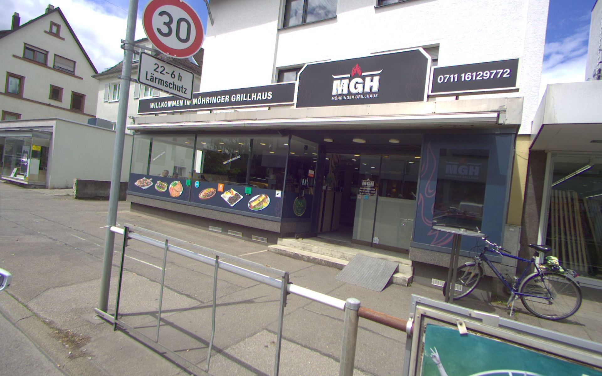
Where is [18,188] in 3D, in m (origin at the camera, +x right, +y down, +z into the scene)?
(-12.37, -0.32, 13.50)

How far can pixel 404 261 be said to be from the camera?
6.13 metres

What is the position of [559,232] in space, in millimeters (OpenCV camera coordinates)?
(6145, 816, 7401)

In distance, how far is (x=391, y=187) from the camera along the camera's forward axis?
611 inches

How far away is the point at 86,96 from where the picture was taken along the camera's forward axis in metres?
28.1

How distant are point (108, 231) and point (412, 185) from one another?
12.6 meters

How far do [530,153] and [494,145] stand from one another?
3.06m

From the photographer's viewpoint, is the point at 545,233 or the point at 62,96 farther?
the point at 62,96

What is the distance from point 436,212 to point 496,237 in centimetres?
95

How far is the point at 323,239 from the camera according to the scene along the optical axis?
311 inches

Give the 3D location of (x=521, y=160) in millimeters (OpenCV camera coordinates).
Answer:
(5036, -794, 7122)

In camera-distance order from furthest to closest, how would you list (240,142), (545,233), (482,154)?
1. (240,142)
2. (545,233)
3. (482,154)

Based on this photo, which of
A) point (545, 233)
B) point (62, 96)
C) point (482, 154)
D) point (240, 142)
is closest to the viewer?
point (482, 154)

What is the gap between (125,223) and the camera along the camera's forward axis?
27.5 ft

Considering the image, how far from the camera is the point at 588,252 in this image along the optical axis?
7176mm

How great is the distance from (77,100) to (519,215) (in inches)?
1428

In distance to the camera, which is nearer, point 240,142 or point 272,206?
point 272,206

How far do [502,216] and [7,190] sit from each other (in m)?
16.9

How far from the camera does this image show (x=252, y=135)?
7.71 metres

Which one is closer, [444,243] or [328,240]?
[444,243]

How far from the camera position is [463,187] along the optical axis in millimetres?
5230

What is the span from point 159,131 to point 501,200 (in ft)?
30.5

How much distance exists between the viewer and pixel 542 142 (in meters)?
6.33
